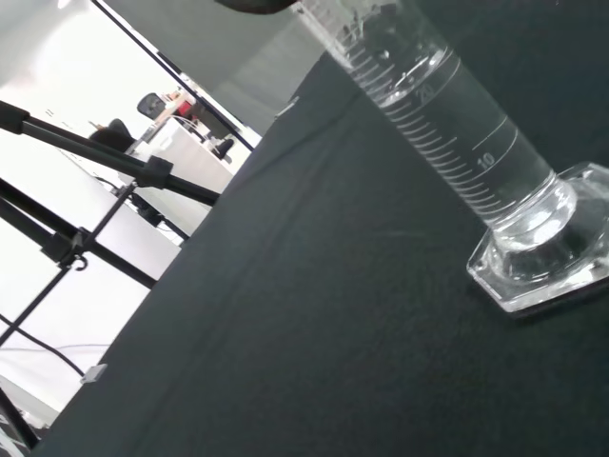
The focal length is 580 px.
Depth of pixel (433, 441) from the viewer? 17.4 cm
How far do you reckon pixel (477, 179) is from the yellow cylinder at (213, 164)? can't see any yellow cylinder
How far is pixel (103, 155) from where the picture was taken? 70.8 cm
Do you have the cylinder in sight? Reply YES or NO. YES
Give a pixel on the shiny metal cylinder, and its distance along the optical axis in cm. not in this picture
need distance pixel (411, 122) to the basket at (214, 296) no basket in this image
